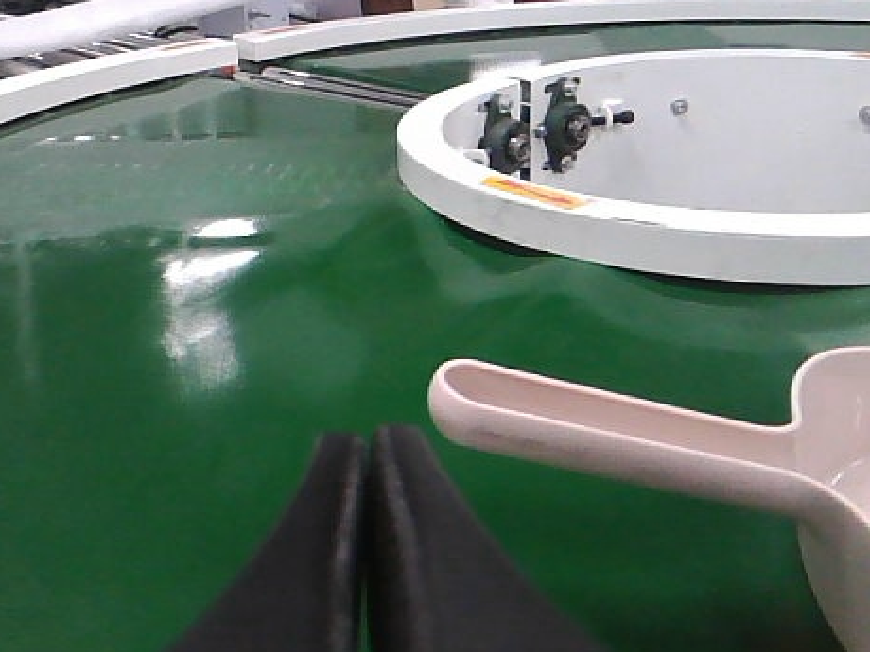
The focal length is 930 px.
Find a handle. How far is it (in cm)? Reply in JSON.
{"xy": [494, 409], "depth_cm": 27.9}
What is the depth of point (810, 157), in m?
1.054
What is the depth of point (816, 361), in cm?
35.9
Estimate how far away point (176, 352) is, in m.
0.525
